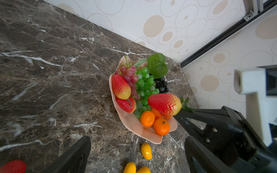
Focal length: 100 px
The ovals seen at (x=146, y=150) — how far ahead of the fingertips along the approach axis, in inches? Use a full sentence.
The forward offset of the ovals seen at (x=146, y=150) from the gripper's fingertips along the gripper's axis is 3.8 inches.
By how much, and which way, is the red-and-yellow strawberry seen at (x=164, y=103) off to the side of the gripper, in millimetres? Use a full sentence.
To line the gripper up with the red-and-yellow strawberry seen at (x=164, y=103), it needs to move 49 millimetres to the right.
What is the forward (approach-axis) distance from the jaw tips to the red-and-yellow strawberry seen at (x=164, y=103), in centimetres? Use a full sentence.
Projected onto the approach axis, the distance from the fingertips to the red-and-yellow strawberry seen at (x=164, y=103) comes to 7.8 centimetres.
